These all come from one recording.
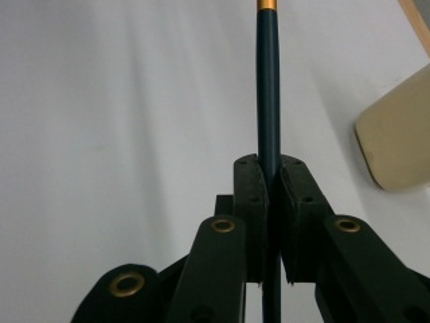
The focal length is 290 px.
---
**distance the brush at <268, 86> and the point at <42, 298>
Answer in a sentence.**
Taking depth into account, the brush at <268, 86> and the point at <42, 298> are 5.8 inches apart.

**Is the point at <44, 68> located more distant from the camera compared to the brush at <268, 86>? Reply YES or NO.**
YES

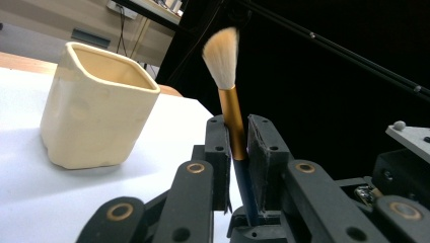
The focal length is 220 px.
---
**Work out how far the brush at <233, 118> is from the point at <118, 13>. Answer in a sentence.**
Taking depth into account, the brush at <233, 118> and the point at <118, 13> are 61.0 inches apart.

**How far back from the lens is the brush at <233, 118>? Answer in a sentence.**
The brush at <233, 118> has a depth from the camera of 3.9 inches.

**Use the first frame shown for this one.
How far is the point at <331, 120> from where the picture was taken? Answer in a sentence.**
The z-distance from the camera to the point at <331, 120> is 10.4 inches.

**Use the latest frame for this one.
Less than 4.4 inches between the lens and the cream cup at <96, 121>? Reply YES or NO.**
NO

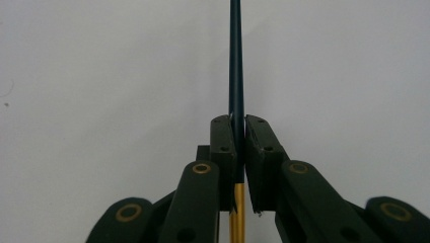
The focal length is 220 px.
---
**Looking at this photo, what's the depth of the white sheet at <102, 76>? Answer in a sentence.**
The depth at the white sheet at <102, 76> is 6.4 inches.

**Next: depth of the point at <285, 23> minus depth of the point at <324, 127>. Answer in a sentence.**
Along the viewing axis, the point at <285, 23> lies beyond the point at <324, 127> by 1.0 inches.

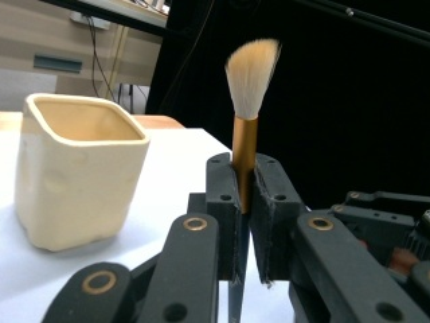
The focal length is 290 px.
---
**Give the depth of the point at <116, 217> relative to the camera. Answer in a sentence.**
The point at <116, 217> lies at roughly 10.2 inches from the camera.

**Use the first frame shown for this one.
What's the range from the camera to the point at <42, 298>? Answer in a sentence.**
From the look of it, the point at <42, 298> is 5.8 inches from the camera.

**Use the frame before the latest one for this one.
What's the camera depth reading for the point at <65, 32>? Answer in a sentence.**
The point at <65, 32> is at a depth of 6.9 inches.

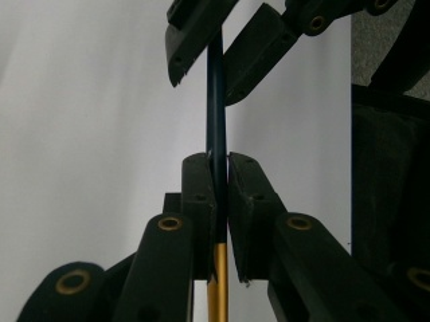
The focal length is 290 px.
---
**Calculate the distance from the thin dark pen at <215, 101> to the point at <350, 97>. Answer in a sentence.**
The distance from the thin dark pen at <215, 101> to the point at <350, 97> is 6.8 inches.

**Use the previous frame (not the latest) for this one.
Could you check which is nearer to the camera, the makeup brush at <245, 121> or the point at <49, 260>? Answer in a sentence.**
Of the makeup brush at <245, 121> and the point at <49, 260>, nearest the camera position is the makeup brush at <245, 121>.

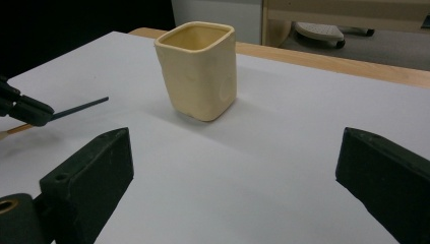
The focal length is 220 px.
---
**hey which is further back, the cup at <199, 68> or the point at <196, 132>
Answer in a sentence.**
Comparing how far the cup at <199, 68> and the point at <196, 132> are from the camera, the farther is the point at <196, 132>.

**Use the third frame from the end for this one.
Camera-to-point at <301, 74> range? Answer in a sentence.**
From the look of it, the point at <301, 74> is 47.4 inches from the camera.

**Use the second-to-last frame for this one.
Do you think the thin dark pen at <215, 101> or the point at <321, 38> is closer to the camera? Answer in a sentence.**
In the comparison between the thin dark pen at <215, 101> and the point at <321, 38>, the closer to the camera is the thin dark pen at <215, 101>.

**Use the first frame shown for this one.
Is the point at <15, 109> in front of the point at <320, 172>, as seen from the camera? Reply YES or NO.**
YES

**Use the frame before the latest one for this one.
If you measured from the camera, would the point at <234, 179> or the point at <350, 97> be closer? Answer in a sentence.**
Comparing the point at <234, 179> and the point at <350, 97>, the smaller distance from the camera belongs to the point at <234, 179>.

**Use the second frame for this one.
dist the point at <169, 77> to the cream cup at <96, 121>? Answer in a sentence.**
Taking depth into account, the point at <169, 77> and the cream cup at <96, 121> are 53.9 inches apart.

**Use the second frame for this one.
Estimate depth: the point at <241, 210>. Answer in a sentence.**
The point at <241, 210> sits 5.5 inches from the camera.

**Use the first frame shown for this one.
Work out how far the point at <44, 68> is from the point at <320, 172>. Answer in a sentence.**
The actual distance between the point at <44, 68> and the point at <320, 172> is close to 8.3 inches.

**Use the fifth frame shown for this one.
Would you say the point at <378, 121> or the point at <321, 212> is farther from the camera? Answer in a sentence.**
Between the point at <378, 121> and the point at <321, 212>, the greater distance from the camera belongs to the point at <378, 121>.

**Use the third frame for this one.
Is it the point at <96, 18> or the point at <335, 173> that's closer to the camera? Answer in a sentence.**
Of the point at <96, 18> and the point at <335, 173>, the camera is closer to the point at <335, 173>.

